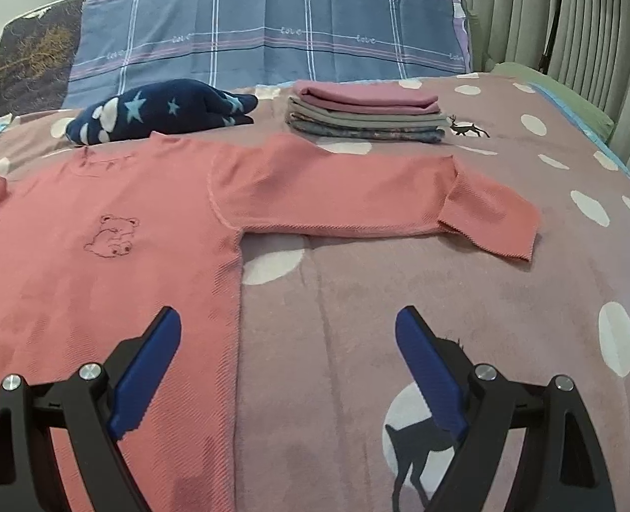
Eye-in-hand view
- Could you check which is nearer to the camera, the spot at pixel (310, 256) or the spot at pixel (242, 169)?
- The spot at pixel (310, 256)
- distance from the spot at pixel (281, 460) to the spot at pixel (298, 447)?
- 1.1 cm
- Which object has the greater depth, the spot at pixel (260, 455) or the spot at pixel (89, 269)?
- The spot at pixel (89, 269)
